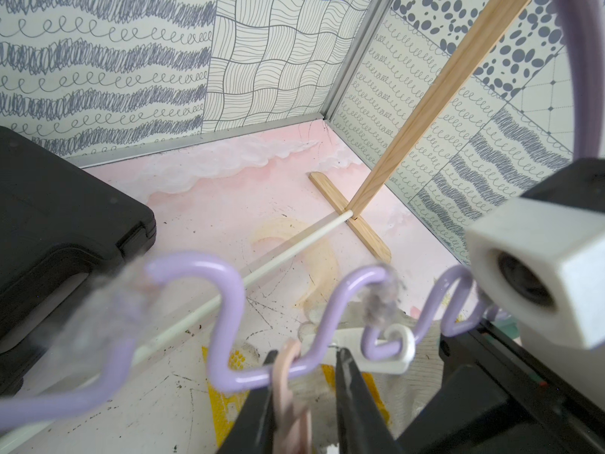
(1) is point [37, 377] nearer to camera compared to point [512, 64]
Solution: Yep.
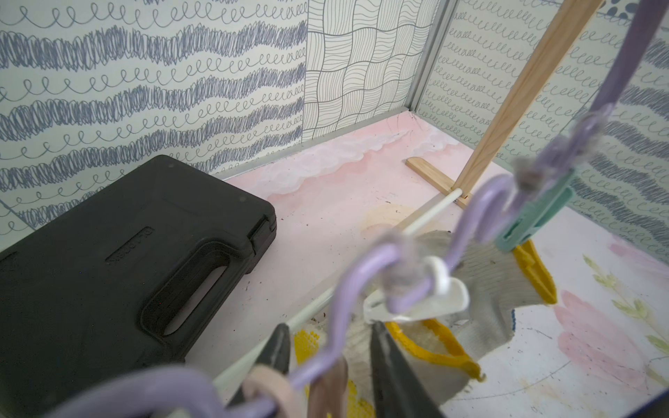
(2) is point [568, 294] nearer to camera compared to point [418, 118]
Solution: Yep.
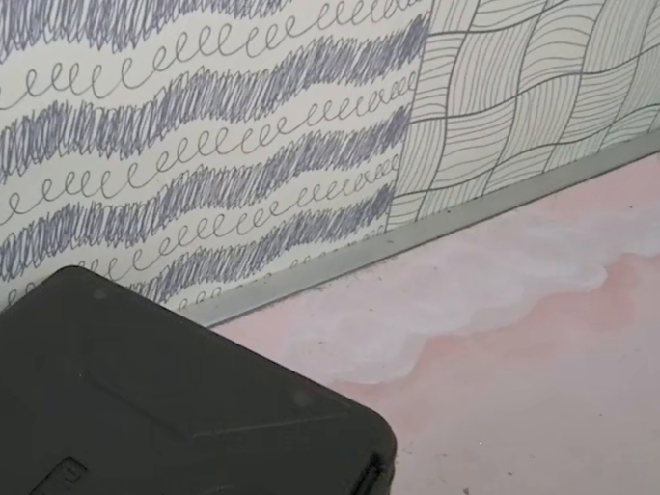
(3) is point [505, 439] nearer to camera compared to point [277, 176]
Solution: Yep.
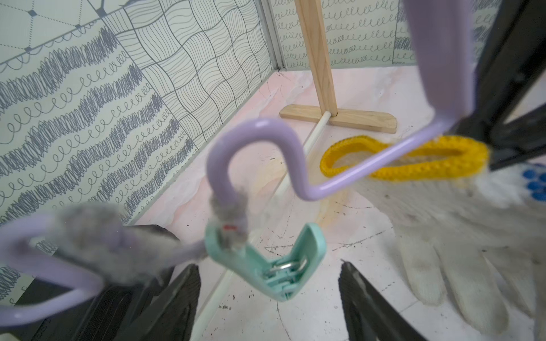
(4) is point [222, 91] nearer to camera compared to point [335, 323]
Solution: Nope.
